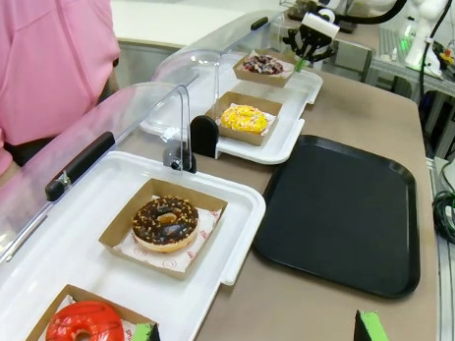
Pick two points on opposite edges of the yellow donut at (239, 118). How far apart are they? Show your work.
Physical span ≈ 8.8 cm
Edges: (222, 115), (266, 121)
Apparent span = √((266 - 222)² + (121 - 115)²) = 44 px
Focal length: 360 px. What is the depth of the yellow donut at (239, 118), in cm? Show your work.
Depth = focal length × physical span / apparent span = 360 × 8.8 / 44 = 72.0 cm
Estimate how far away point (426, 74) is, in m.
1.61
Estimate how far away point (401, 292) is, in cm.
46.6
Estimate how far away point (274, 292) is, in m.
0.46
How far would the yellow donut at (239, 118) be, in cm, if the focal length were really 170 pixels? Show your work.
Depth = focal length × physical span / apparent span = 170 × 8.8 / 44 = 34.0 cm
